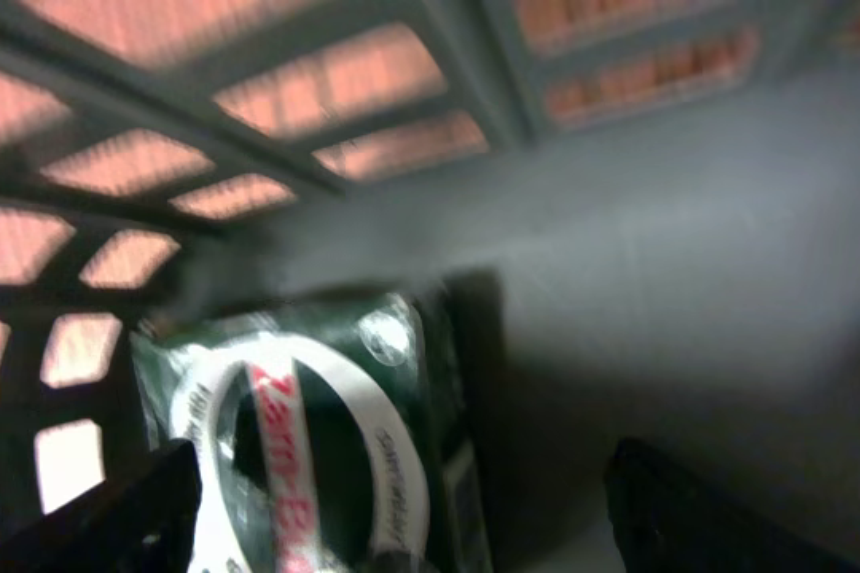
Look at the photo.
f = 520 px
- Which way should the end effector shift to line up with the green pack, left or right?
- left
